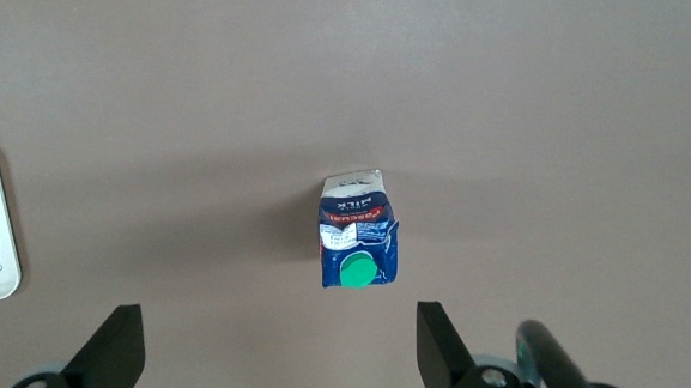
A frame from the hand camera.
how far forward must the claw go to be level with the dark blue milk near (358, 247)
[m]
0.241 meters

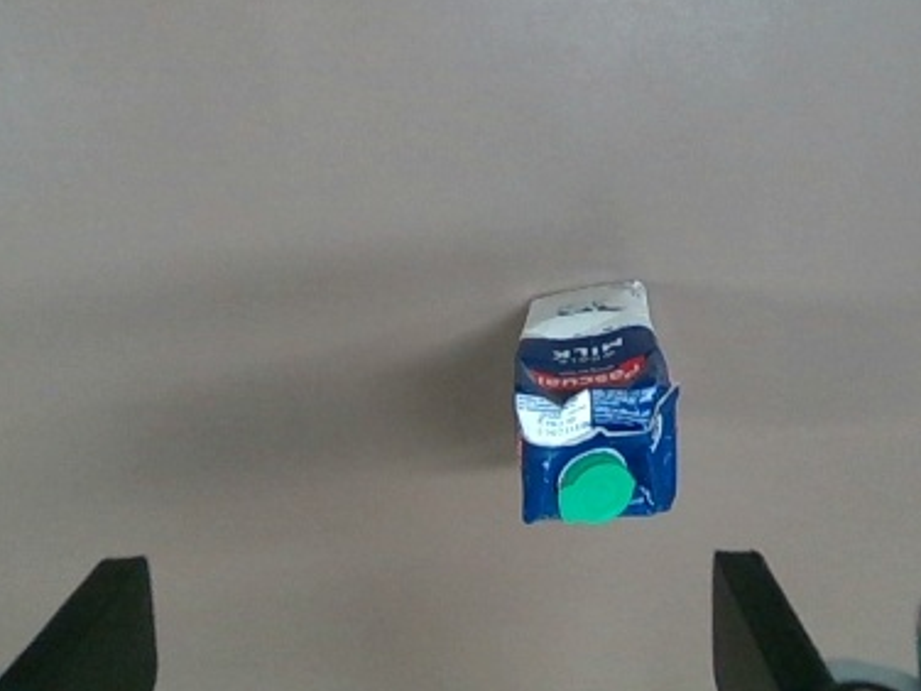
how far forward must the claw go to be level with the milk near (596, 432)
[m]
0.239 meters

